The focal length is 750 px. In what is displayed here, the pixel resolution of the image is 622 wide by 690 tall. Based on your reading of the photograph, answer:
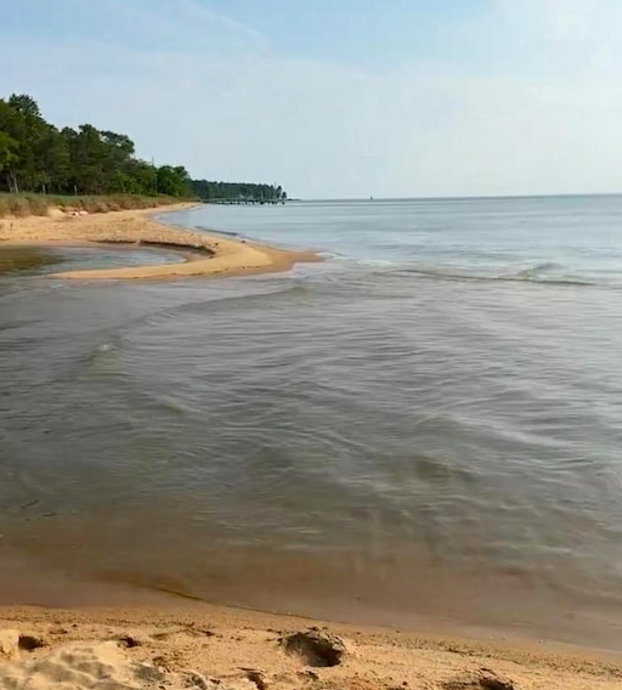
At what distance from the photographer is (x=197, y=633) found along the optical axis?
159 inches

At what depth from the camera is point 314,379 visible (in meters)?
10.2

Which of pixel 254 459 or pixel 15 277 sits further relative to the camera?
pixel 15 277

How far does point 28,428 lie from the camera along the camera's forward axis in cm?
807

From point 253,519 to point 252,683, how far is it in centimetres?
242

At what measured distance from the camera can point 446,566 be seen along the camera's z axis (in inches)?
196

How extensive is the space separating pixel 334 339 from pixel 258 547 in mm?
8318

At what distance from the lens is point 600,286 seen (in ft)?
73.1

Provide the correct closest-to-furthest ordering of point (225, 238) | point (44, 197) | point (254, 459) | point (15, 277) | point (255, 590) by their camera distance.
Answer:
point (255, 590)
point (254, 459)
point (15, 277)
point (225, 238)
point (44, 197)

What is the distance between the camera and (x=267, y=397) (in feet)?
30.3

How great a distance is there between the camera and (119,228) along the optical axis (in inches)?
1882

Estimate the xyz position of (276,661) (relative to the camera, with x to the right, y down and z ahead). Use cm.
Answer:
(-17, 154, 365)

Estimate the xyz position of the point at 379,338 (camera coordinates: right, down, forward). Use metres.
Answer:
(1.24, -0.12, 13.52)

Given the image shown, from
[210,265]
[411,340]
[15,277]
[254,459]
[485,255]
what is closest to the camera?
[254,459]

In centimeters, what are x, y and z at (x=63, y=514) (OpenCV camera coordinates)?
(-191, 131, 584)

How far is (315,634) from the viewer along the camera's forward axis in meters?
3.91

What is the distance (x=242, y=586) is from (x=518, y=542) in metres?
1.98

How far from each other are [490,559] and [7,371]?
8.11 metres

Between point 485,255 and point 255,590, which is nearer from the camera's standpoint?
point 255,590

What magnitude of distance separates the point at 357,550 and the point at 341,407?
142 inches

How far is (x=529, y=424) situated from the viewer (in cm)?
793

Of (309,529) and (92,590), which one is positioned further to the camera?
(309,529)

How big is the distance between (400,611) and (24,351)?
9.52m
